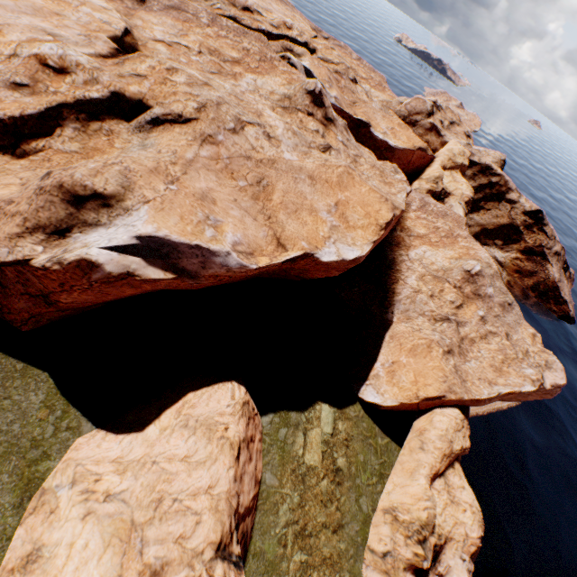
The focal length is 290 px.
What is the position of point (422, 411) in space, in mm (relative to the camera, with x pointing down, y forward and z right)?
(10491, 24594, 11413)

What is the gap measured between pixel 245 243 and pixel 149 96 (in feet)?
40.2

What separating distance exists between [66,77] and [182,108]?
649cm

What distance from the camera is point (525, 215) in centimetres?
5356

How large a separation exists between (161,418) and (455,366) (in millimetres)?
24235

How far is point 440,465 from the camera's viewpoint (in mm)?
21172

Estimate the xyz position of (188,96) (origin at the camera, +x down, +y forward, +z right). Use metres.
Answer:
(-13.22, 19.81, -6.84)

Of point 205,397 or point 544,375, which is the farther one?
point 544,375

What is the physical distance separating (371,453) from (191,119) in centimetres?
2765

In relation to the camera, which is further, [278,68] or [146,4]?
[278,68]

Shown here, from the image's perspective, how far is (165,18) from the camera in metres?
29.1

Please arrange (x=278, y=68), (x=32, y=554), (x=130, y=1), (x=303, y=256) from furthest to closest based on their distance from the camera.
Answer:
(x=278, y=68) → (x=130, y=1) → (x=303, y=256) → (x=32, y=554)

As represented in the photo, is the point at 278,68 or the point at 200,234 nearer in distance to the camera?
the point at 200,234

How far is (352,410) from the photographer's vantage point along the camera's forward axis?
928 inches

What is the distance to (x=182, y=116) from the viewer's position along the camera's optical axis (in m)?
18.8

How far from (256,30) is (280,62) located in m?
14.2

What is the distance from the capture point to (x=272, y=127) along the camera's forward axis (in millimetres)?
24766

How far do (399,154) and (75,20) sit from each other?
40.3 metres

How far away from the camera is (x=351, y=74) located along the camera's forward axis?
49.1 metres

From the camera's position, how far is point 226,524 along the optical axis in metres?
12.5

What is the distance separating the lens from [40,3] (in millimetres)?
20234

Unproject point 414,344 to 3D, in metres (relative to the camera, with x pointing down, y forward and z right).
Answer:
(5.18, 26.53, 11.57)

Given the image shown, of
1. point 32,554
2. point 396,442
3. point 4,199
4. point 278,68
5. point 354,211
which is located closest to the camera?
point 32,554
